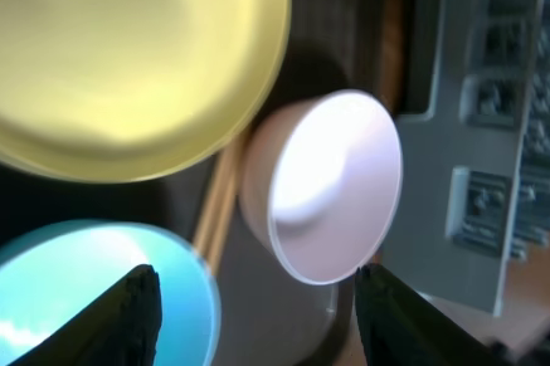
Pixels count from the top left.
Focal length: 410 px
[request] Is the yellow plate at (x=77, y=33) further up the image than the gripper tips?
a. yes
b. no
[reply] a. yes
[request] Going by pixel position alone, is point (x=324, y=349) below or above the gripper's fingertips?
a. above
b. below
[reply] b. below
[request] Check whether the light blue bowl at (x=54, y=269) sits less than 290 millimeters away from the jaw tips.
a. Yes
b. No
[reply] a. Yes
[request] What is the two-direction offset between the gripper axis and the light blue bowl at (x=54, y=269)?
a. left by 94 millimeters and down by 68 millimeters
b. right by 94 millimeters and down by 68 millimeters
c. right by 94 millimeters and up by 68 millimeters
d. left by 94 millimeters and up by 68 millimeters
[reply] a. left by 94 millimeters and down by 68 millimeters
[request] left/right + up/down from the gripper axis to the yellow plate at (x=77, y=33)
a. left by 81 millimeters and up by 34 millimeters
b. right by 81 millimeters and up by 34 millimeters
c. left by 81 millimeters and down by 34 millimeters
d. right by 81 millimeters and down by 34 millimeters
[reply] a. left by 81 millimeters and up by 34 millimeters
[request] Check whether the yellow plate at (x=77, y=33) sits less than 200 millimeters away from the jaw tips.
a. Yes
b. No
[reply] a. Yes
